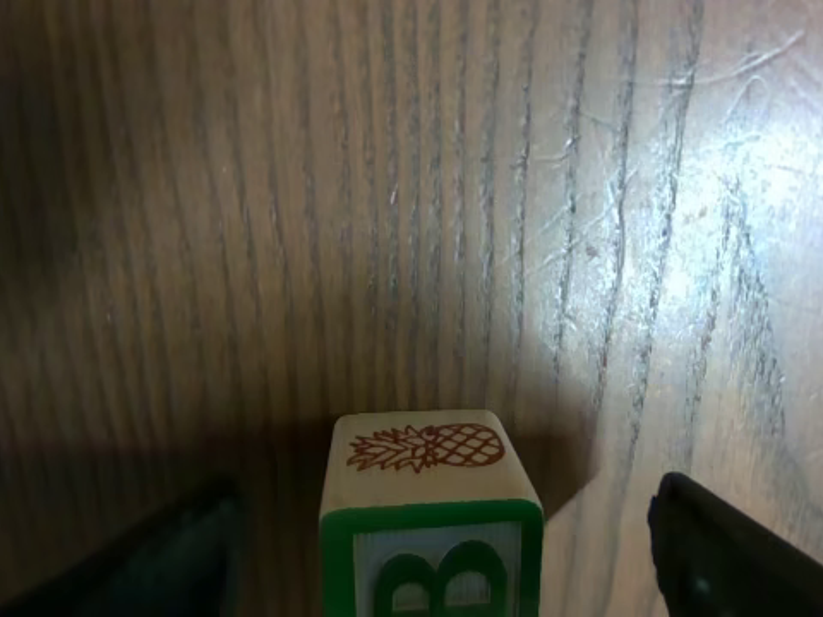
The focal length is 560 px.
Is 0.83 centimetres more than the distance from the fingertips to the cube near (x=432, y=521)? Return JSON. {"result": false}
